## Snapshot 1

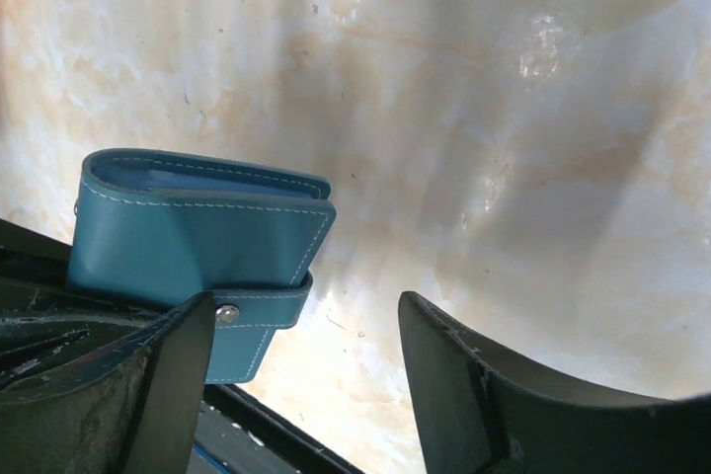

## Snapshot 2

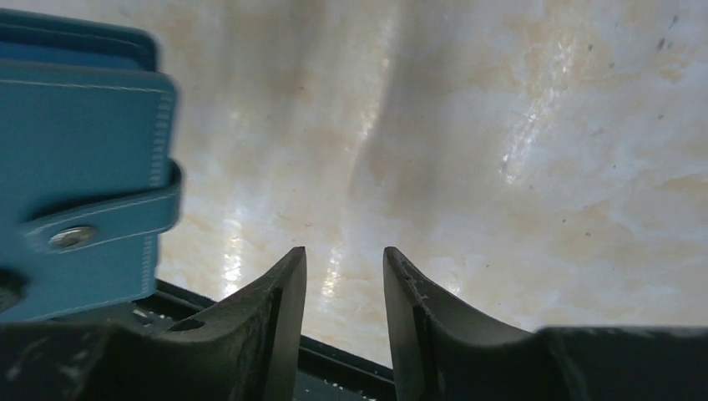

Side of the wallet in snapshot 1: left.
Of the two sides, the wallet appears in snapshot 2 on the left.
